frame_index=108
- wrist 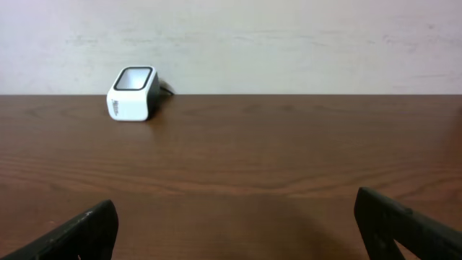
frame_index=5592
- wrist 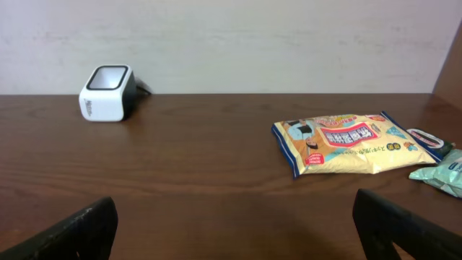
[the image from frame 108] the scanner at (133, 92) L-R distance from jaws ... Left 19.1 cm
